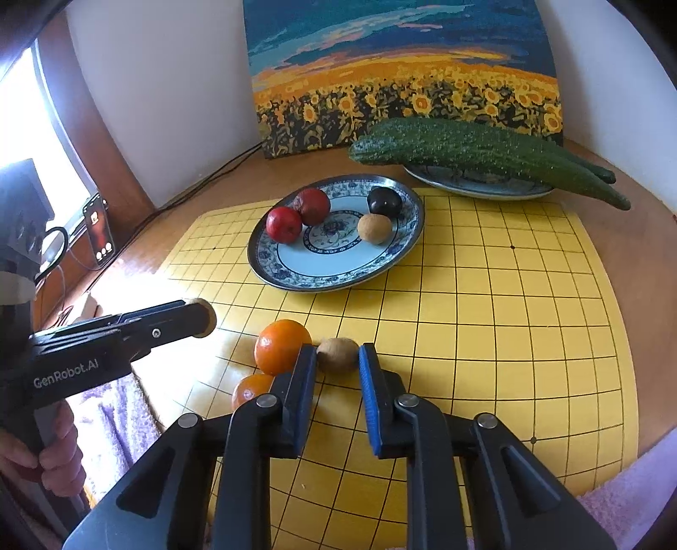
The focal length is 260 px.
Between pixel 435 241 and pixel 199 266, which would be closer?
pixel 435 241

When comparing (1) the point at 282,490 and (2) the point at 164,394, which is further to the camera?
(2) the point at 164,394

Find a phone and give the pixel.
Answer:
[100, 231]

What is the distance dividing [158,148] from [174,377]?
0.488 metres

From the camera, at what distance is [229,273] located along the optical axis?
0.223 meters

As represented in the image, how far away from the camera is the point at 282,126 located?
0.370 m

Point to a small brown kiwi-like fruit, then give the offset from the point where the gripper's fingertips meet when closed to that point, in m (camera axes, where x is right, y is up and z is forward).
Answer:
(337, 354), offset (-0.002, 0.002, -0.006)

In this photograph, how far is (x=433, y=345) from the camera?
136 millimetres

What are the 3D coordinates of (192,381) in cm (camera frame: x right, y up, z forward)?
(-10.6, -7.1, 15.7)

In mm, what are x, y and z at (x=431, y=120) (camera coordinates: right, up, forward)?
(96, 170, 219)

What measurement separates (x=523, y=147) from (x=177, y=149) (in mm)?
582

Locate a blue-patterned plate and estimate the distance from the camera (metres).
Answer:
(271, 258), 0.209 metres

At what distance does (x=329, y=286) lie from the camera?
162mm

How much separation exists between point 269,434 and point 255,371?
9.2cm

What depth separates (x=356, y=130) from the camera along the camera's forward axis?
33.9cm

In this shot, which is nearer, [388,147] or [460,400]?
[460,400]

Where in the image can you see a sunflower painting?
(402, 72)

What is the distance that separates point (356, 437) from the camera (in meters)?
0.114

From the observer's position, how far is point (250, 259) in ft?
0.654

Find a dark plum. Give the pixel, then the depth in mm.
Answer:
(384, 201), 190 mm

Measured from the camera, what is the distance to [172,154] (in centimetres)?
41.3

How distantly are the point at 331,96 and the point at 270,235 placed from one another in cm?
27.3
